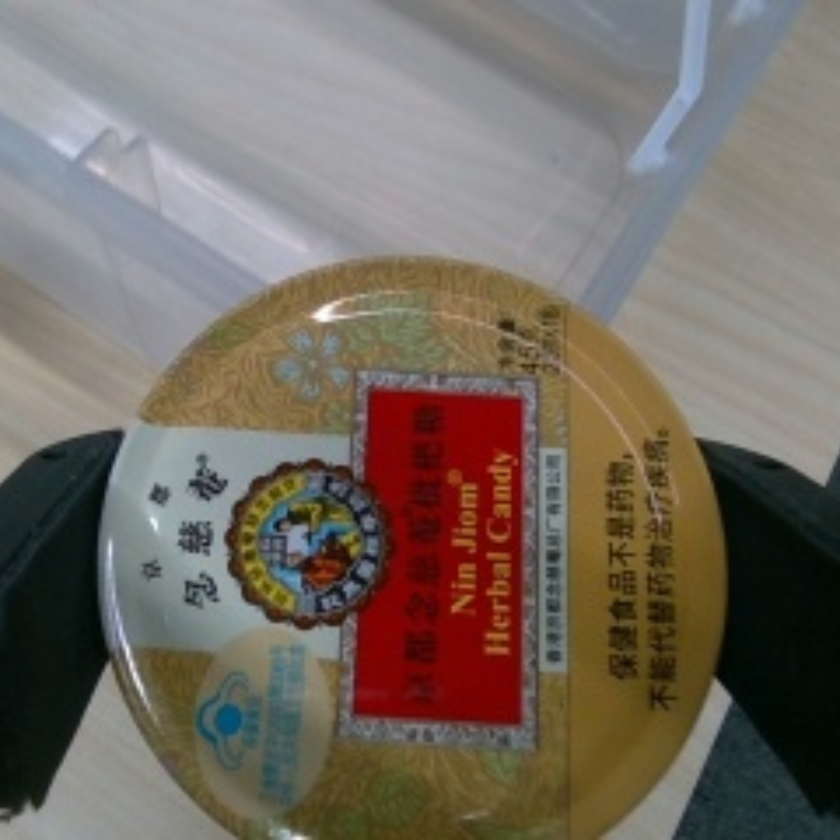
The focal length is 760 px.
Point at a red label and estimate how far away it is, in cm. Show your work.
Location: (439, 652)
Opposite edges: (437, 719), (453, 394)
Span in pixels = sqrt((453 - 437)^2 + (719 - 394)^2) = 325 px
True span ≈ 3.3 cm
Depth = focal length * true span / span in pixels = 760 * 3.3 / 325 = 7.7 cm
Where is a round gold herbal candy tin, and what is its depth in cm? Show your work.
Location: (411, 565)
Opposite edges: (103, 547), (722, 547)
Span in pixels = 722 - 103 = 619 px
True span ≈ 6.4 cm
Depth = focal length * true span / span in pixels = 760 * 6.4 / 619 = 7.9 cm
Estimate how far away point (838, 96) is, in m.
0.30
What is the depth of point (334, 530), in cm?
7.9
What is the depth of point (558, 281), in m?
0.26
